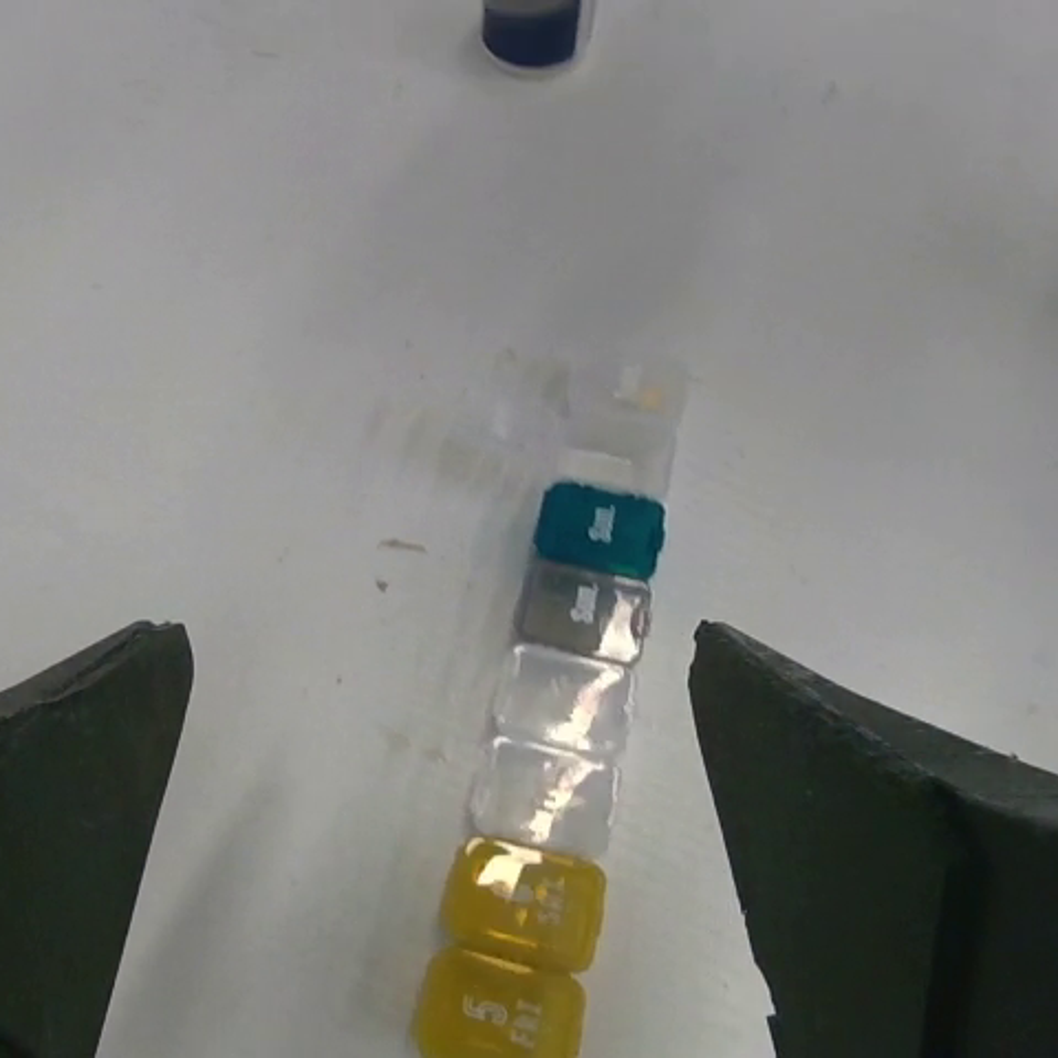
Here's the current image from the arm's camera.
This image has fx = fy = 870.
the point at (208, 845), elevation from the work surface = 0.0 cm
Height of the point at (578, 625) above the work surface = 2.3 cm
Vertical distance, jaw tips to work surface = 13.3 cm
